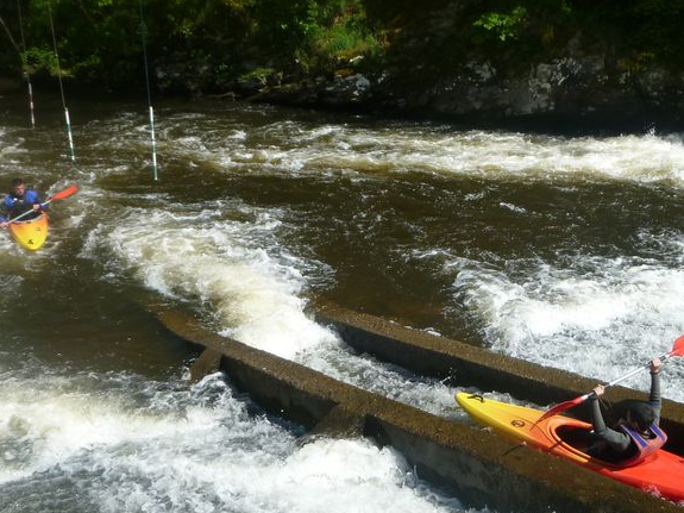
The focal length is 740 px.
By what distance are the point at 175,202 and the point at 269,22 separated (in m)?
9.02

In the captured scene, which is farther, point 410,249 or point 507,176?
point 507,176

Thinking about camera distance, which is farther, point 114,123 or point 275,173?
point 114,123

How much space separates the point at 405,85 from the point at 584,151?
16.9 ft

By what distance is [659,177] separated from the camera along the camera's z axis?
1243cm

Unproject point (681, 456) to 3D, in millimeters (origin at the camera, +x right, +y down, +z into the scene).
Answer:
(2655, 1561, 5489)

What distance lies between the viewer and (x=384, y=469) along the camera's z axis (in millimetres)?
5811

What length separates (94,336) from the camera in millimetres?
8286

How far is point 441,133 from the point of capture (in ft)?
52.7

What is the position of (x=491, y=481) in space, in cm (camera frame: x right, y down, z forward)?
(110, 165, 527)

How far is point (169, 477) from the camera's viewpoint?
19.2 ft

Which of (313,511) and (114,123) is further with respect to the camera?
(114,123)

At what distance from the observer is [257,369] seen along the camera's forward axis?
272 inches

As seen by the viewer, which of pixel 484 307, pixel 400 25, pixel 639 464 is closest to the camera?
pixel 639 464

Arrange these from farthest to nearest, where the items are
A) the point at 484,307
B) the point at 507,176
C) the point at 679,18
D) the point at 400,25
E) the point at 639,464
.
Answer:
the point at 400,25 > the point at 679,18 > the point at 507,176 > the point at 484,307 > the point at 639,464

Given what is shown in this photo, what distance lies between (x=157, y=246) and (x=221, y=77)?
10611 mm

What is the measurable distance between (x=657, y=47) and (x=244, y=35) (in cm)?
1038

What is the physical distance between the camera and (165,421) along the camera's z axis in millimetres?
6657

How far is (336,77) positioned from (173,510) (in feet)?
47.3

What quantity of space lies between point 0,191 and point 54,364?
685 cm

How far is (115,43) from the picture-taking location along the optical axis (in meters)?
21.8

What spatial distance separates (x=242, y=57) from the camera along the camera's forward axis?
794 inches

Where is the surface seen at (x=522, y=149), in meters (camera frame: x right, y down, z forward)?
(3.58, -2.10, 14.60)
